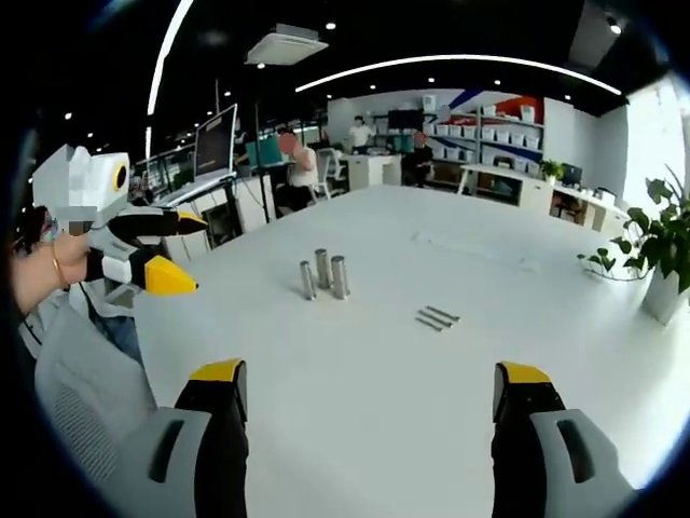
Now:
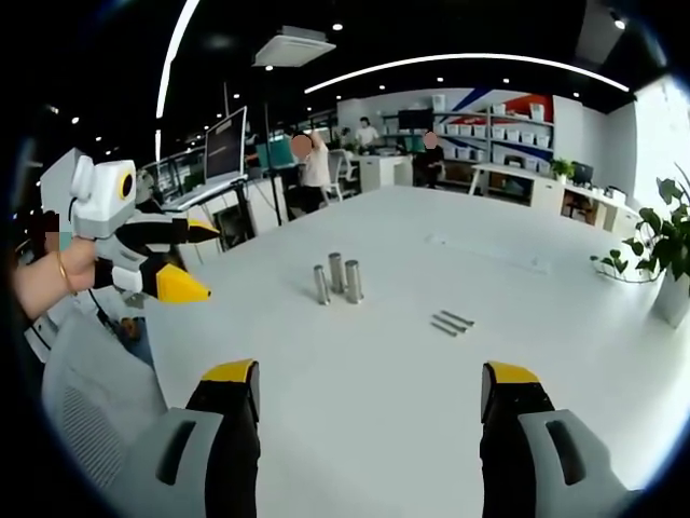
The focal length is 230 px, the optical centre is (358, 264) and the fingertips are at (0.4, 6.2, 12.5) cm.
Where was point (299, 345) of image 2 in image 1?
[286, 341]
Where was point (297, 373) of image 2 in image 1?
[285, 369]
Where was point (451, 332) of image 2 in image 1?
[436, 328]
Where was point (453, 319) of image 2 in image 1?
[438, 315]
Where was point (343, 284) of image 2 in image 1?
[329, 280]
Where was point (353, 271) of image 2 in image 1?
[339, 267]
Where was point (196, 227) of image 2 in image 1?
[186, 218]
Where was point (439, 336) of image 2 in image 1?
[425, 331]
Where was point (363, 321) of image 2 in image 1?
[350, 316]
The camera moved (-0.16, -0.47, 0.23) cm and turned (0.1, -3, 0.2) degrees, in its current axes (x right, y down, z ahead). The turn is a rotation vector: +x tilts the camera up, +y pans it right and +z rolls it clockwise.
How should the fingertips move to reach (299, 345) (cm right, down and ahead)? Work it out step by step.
Match in image 1: (286, 341)
Lens distortion: small
Corrected for the turn = (286, 341) rotated by (-0.1, 3, -0.2) degrees = (299, 341)
Parallax in y = 341 - 345 = -4 px, too small to triangulate
Depth ~ 27.3 cm
Right of the camera ~ -7.6 cm
Down from the camera ~ 10.4 cm
From the fingertips = (right, down, depth) - fingertips = (-7.6, 10.4, 27.3) - (0.4, 6.2, 12.5) = (-8.0, 4.2, 14.8) cm
Would closing now pinch that exact spot? no
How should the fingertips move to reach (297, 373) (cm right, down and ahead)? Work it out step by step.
Match in image 1: (285, 369)
Lens distortion: too large to triangulate
Depth ~ 23.4 cm
Right of the camera ~ -7.0 cm
Down from the camera ~ 12.5 cm
From the fingertips = (right, down, depth) - fingertips = (-7.0, 12.5, 23.4) - (0.4, 6.2, 12.5) = (-7.4, 6.3, 10.9) cm
Would closing now pinch that exact spot? no
